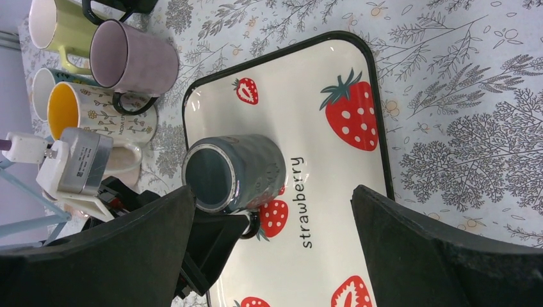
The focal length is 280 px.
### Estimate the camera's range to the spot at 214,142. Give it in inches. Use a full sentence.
The z-distance from the camera to the spot at 214,142 is 10.8 inches.

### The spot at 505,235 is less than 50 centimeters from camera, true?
yes

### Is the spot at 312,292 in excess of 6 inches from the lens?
yes

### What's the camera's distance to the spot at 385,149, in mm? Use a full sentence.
Seen from the camera, the spot at 385,149 lies at a depth of 266 millimeters.

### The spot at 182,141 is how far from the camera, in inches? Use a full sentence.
Relative to the camera, the spot at 182,141 sits at a depth of 16.7 inches.

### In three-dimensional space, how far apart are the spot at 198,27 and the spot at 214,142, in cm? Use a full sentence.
The vector from the spot at 198,27 to the spot at 214,142 has a length of 21.6 centimeters.

